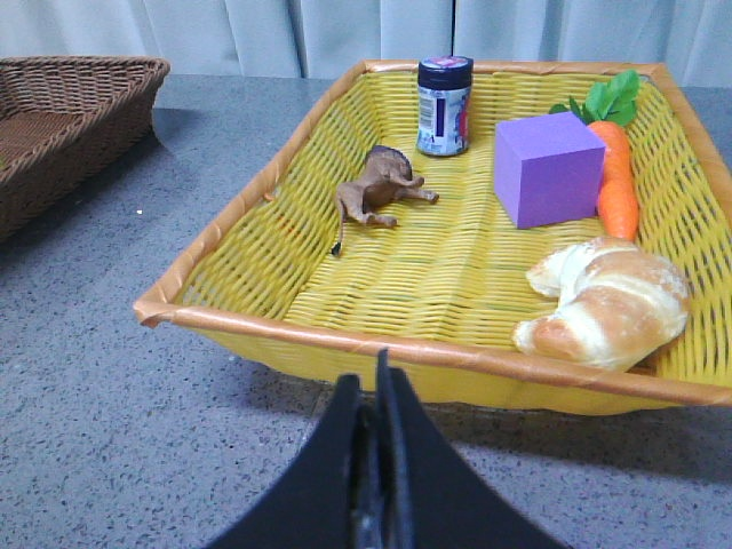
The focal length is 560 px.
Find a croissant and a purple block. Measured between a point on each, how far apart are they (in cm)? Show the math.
Croissant: at (623, 296), depth ≈ 27.8 cm
Purple block: at (547, 160), depth ≈ 38.6 cm
Offset in the image plane ≈ 8.6 cm
Depth offset = 38.6 - 27.8 = 10.8 cm
Straight-line distance = √(offset in the image plane² + depth offset²) = √(8.6² + 10.8²) = 13.8 cm
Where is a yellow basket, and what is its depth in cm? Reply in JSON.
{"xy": [432, 288], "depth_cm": 36.7}
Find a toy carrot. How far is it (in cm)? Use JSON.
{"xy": [609, 109], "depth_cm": 48.1}
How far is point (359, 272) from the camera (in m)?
0.388
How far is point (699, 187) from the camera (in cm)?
34.8
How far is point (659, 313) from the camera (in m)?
0.275
